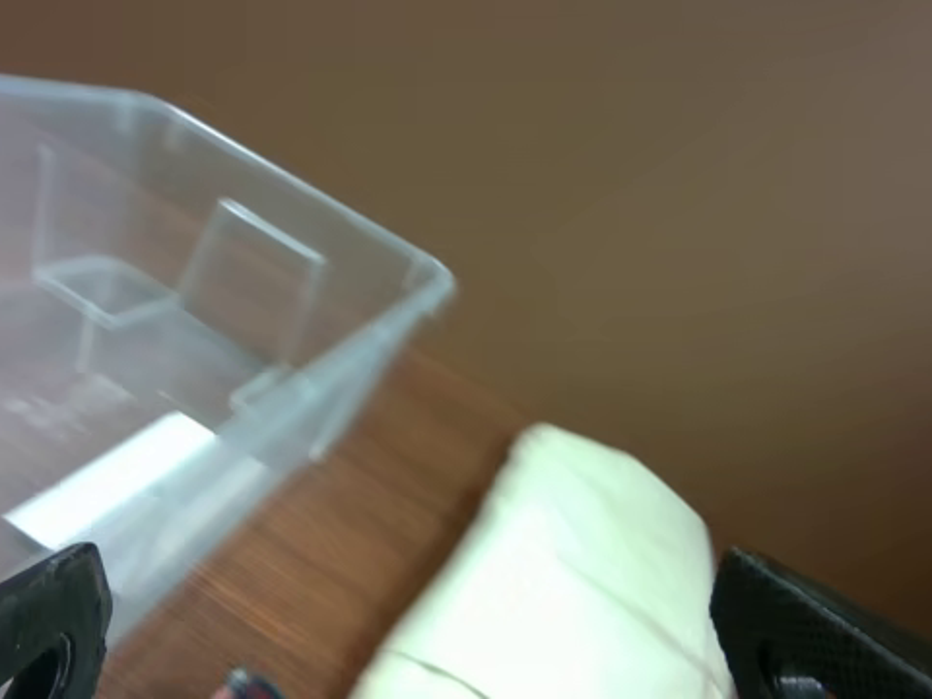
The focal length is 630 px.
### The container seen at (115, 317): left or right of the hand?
left

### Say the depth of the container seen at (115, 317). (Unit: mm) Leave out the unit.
436

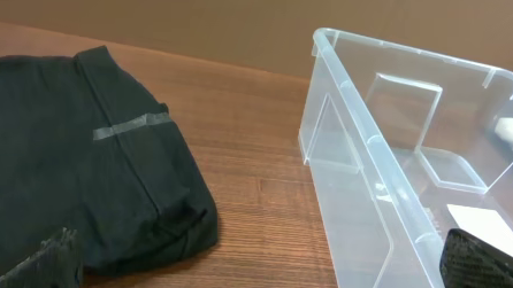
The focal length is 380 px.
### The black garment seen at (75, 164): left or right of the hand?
left

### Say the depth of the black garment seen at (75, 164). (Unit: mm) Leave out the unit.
286

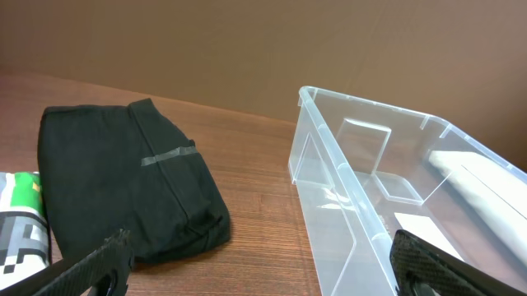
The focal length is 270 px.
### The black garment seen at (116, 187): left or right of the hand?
left

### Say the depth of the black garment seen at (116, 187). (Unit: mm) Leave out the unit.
279

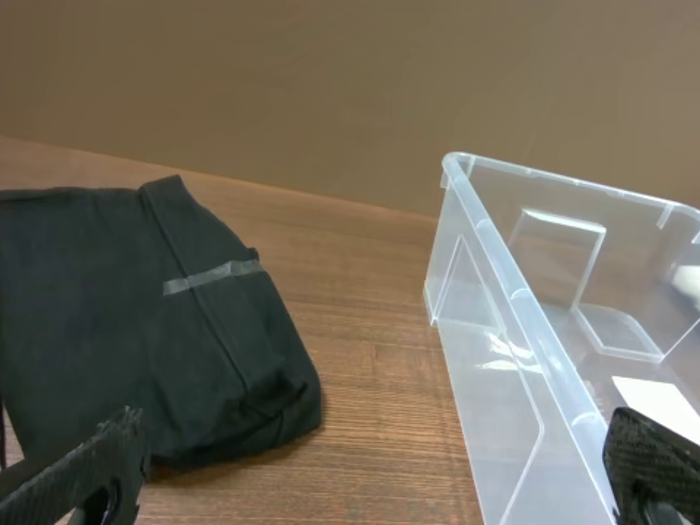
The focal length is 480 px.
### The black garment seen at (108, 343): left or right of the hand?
left

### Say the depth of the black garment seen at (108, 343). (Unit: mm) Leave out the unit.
272

